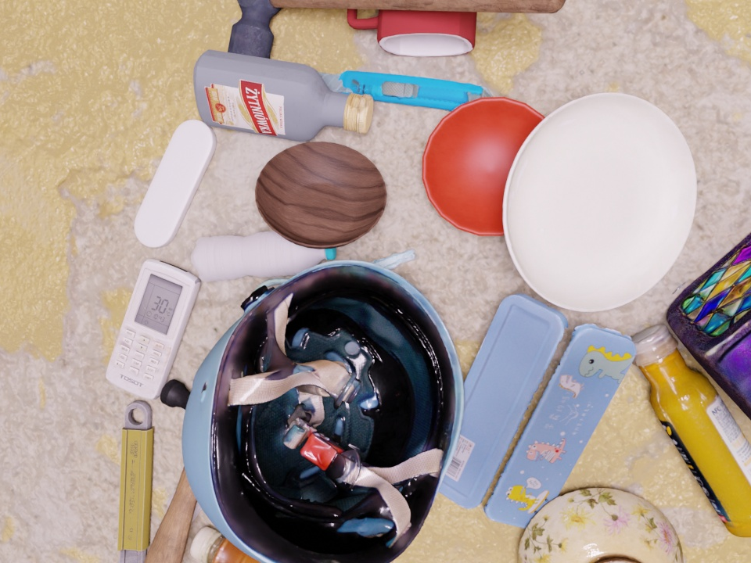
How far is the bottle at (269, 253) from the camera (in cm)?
68.8
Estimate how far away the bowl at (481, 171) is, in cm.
64.7
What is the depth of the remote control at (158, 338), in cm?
72.4
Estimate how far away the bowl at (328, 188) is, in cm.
66.4
